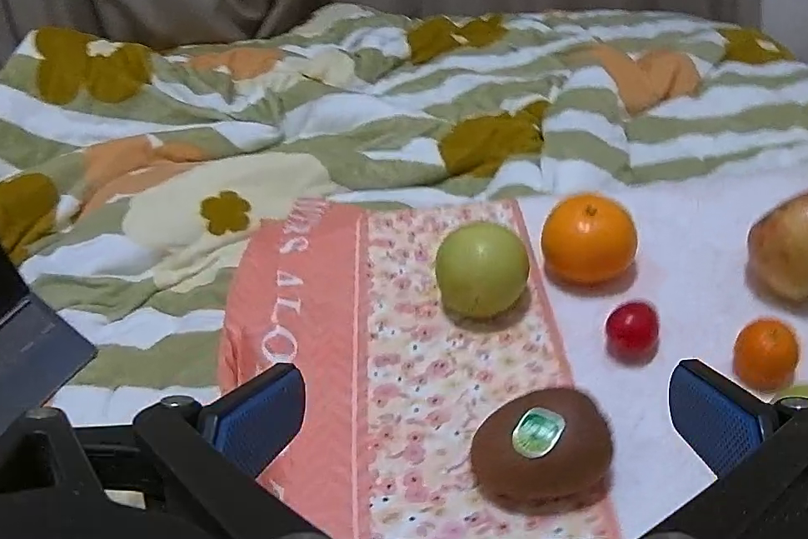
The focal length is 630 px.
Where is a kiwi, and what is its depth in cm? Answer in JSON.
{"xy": [542, 446], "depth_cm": 24.7}
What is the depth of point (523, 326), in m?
0.357
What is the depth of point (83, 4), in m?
1.181
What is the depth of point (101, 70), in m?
0.910
